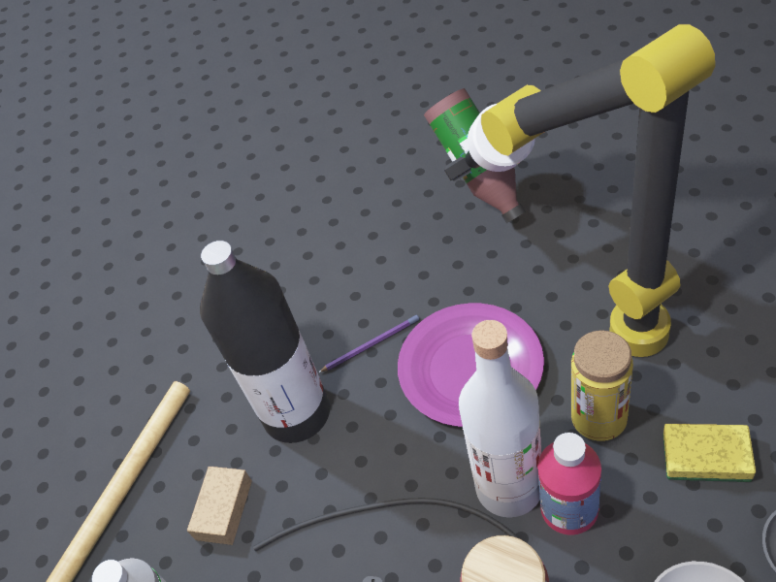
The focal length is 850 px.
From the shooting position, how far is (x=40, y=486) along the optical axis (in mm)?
1069

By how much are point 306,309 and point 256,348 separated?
11.25 inches

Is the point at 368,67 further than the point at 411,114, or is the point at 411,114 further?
the point at 368,67

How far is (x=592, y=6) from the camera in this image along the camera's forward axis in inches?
58.14

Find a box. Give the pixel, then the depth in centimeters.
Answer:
(219,505), 97.8 centimeters

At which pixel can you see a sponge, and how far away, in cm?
(708, 452), 92.4 cm

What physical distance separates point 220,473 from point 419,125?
64.8 cm

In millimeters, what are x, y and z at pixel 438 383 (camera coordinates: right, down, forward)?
(63, 115, 1059)

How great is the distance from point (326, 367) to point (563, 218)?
39.2 cm

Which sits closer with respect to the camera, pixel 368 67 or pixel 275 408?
pixel 275 408

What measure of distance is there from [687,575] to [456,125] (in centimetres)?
60.9

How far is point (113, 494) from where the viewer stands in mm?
1017

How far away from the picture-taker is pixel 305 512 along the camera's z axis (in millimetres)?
987

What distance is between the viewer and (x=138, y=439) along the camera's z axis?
105.8 cm

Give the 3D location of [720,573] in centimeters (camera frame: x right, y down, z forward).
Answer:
(32.8, 27.9, 84.2)

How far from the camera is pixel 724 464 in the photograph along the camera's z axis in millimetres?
913

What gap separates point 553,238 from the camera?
1175 mm

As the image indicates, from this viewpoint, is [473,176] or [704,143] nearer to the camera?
[473,176]

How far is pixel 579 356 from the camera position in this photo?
889 mm
